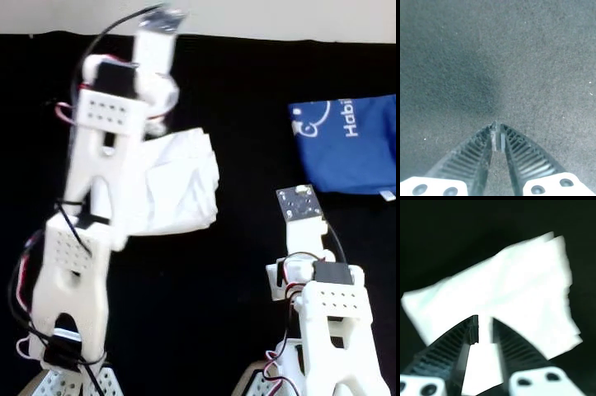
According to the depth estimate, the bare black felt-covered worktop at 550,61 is 14 cm from the camera.
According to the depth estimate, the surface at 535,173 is 8 cm from the camera.
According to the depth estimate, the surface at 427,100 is 15 cm from the camera.
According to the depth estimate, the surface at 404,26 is 14 cm from the camera.
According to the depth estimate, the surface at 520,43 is 14 cm from the camera.
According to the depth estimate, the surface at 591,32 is 13 cm from the camera.
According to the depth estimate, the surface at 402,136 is 15 cm from the camera.
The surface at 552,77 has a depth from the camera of 14 cm.
